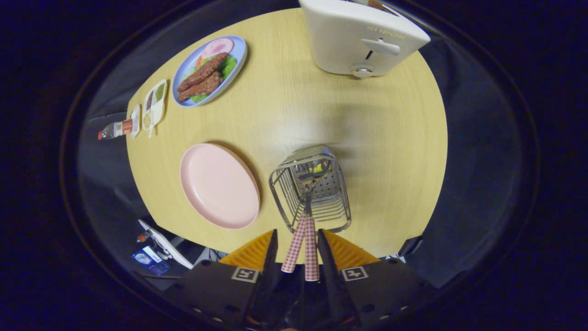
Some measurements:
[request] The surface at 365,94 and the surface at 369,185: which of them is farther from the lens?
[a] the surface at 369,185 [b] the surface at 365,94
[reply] [a] the surface at 369,185
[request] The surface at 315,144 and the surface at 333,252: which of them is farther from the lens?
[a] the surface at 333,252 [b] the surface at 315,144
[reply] [b] the surface at 315,144
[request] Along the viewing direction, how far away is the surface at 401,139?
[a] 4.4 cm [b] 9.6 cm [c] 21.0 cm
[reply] [c] 21.0 cm
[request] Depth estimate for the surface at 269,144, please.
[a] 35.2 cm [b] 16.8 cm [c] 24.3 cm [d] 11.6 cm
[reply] [c] 24.3 cm
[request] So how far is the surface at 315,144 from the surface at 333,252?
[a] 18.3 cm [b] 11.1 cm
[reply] [a] 18.3 cm
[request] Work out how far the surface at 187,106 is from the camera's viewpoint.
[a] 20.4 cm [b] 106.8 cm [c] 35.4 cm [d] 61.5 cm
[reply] [a] 20.4 cm
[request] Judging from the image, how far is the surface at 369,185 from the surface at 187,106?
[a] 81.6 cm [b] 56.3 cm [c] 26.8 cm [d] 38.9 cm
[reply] [d] 38.9 cm
